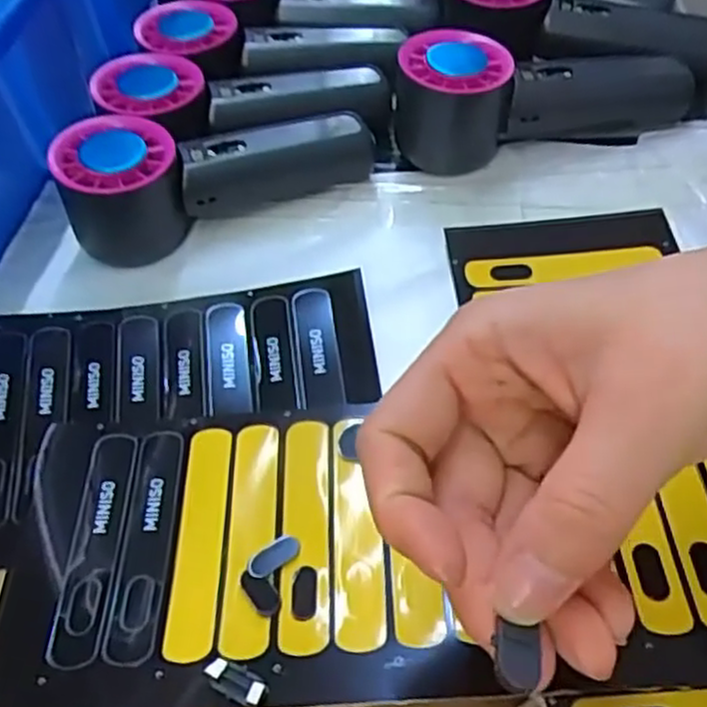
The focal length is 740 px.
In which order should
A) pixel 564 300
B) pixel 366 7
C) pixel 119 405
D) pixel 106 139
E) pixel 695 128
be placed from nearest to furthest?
pixel 564 300 → pixel 119 405 → pixel 106 139 → pixel 695 128 → pixel 366 7

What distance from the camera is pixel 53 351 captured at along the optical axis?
1.070ft

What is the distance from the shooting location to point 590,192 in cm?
37.5

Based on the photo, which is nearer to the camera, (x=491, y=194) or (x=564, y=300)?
(x=564, y=300)

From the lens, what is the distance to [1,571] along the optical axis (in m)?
0.275

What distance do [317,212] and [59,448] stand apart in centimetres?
16.9

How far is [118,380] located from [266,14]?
9.90 inches

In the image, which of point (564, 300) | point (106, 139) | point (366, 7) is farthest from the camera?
point (366, 7)

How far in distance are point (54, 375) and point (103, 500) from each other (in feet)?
0.218

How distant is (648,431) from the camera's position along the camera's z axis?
0.511 feet

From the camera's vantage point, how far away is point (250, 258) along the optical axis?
0.376 m

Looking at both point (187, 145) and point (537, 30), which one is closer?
point (187, 145)

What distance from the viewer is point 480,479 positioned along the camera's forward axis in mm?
184

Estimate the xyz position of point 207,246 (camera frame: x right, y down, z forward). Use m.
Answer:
(-0.073, -0.054, 0.372)

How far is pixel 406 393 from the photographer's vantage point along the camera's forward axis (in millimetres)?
176

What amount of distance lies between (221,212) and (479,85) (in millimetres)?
141

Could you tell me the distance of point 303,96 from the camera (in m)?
0.409

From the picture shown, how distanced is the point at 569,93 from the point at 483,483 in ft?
0.902

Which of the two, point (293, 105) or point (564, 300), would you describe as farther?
point (293, 105)

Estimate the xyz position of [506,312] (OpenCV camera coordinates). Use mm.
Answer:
(36, -10, 175)

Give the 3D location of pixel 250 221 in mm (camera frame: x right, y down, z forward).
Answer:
(-52, -67, 375)

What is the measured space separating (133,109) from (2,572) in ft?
0.732

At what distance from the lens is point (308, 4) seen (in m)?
0.455
